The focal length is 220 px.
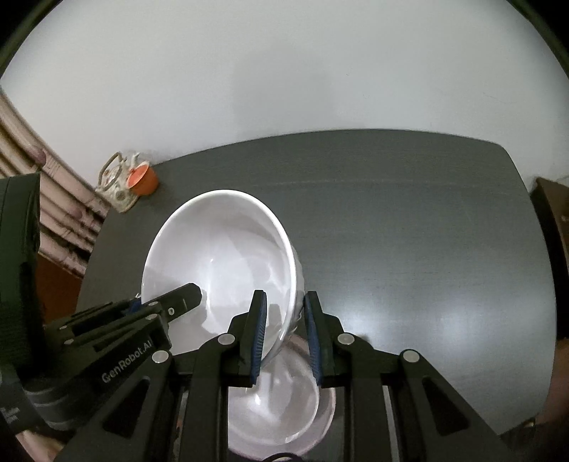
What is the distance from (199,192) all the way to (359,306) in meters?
0.36

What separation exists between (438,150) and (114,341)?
496 mm

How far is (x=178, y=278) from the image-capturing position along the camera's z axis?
16.0 centimetres

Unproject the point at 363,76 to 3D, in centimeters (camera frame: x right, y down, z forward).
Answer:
(13.7, -28.5, 28.3)

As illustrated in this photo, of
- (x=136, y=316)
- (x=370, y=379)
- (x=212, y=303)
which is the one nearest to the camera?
(x=370, y=379)

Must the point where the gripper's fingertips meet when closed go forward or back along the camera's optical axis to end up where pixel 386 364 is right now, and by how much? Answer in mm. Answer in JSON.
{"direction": "back", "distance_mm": 63}

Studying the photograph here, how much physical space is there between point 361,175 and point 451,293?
0.23 meters

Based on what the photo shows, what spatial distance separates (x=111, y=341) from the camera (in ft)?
0.26

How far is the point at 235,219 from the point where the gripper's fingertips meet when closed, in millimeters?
66

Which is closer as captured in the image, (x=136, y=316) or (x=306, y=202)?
(x=136, y=316)

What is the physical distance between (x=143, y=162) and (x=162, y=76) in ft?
0.76

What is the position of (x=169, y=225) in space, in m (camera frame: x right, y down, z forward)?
(-0.084, -0.012, 0.146)

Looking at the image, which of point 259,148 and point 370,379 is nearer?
point 370,379

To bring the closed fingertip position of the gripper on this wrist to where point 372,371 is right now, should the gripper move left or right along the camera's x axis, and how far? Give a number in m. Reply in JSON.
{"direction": "right", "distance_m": 0.028}

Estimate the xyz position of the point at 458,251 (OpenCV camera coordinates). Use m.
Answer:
(0.239, 0.012, 0.233)

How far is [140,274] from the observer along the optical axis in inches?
14.72

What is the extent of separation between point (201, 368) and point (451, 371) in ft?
0.91

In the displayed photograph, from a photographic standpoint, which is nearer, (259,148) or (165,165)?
(259,148)

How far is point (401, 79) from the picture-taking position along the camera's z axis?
264mm

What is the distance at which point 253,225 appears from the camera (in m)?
0.15

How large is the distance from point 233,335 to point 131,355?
6.3cm

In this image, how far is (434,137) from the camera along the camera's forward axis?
32.8cm

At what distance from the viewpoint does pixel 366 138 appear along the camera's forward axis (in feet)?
1.21

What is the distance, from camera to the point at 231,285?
6.56 inches

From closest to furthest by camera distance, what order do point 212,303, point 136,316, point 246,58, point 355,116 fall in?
point 136,316 → point 212,303 → point 246,58 → point 355,116

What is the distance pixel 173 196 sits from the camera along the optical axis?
1.473ft

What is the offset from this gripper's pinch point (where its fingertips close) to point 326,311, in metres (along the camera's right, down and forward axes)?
(0.051, 0.048, 0.127)
